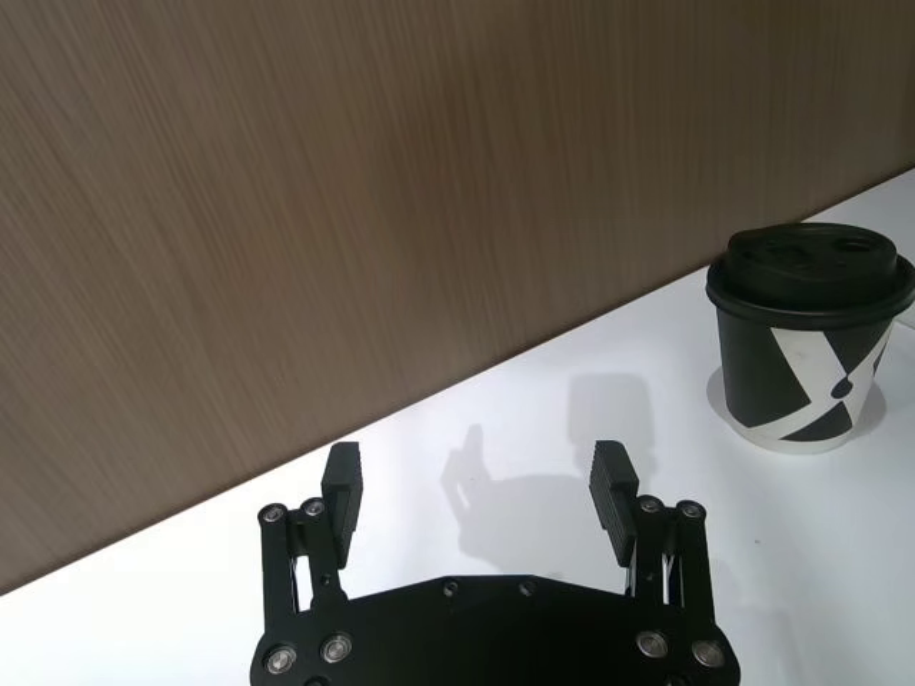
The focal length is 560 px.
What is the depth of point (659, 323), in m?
0.442
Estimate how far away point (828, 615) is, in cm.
22.3
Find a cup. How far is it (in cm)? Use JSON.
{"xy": [808, 296], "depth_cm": 24.8}
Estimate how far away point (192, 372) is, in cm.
33.9
